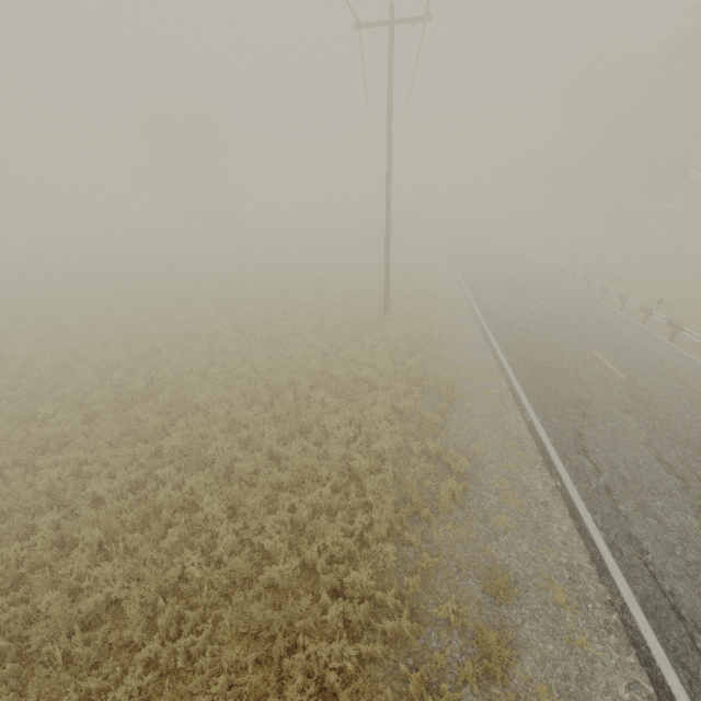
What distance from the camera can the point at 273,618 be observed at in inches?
220

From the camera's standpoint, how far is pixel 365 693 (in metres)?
5.04

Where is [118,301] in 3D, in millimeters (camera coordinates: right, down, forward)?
(-13663, -2875, 20672)

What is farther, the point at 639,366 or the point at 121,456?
the point at 639,366

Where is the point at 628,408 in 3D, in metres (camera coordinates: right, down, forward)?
(8.27, 1.71, 10.45)

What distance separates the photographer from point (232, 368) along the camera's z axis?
528 inches

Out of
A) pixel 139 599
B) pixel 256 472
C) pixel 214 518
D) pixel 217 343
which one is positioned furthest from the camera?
pixel 217 343

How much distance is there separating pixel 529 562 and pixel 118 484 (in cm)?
899

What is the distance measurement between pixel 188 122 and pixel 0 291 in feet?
89.9

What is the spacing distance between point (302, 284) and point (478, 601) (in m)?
20.1

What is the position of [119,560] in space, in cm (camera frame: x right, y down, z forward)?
(-437, 398, 664)

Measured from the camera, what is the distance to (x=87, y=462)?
9.20m

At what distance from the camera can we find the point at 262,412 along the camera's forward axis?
1101 cm

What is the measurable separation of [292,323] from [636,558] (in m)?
14.8

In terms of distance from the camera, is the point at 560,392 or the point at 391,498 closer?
the point at 391,498

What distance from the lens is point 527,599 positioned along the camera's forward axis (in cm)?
598

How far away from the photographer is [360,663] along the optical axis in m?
5.37

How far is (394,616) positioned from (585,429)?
736 centimetres

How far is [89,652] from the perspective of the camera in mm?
5328

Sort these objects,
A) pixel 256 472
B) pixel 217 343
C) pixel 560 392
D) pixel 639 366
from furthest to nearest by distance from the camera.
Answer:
pixel 217 343 > pixel 639 366 > pixel 560 392 > pixel 256 472
